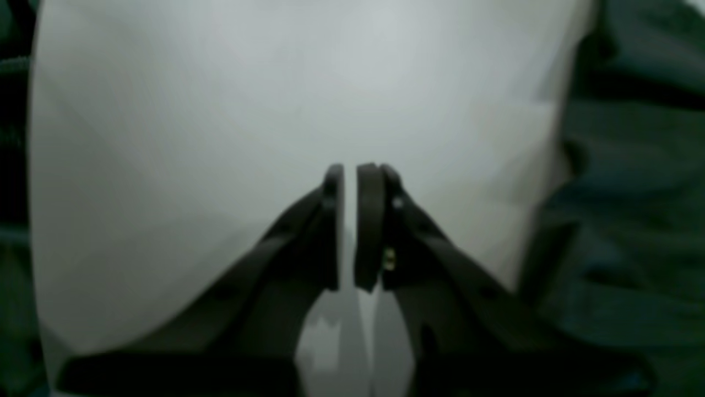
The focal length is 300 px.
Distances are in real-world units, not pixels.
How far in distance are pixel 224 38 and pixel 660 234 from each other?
27.9cm

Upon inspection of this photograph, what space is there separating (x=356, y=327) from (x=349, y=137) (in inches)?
4.19

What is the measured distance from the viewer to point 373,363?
16.9 cm

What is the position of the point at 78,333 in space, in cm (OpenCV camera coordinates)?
(-16.2, 7.7, 17.1)

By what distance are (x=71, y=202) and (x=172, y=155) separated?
65 mm

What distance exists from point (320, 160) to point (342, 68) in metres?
0.053

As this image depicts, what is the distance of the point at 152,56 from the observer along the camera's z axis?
0.166 meters

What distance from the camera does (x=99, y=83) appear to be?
0.545 feet

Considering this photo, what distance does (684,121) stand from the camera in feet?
0.562

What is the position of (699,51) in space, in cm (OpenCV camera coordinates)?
(19.6, -8.6, 16.6)

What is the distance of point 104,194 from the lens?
0.168 meters

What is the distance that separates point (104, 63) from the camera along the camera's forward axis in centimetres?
16.6

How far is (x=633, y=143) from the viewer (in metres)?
0.169

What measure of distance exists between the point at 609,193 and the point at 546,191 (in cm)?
3.7

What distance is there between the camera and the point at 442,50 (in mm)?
169

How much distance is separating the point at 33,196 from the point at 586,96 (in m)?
0.322

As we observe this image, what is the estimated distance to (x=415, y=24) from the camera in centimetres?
16.9

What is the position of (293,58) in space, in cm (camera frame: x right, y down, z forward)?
(-3.7, -8.0, 16.7)
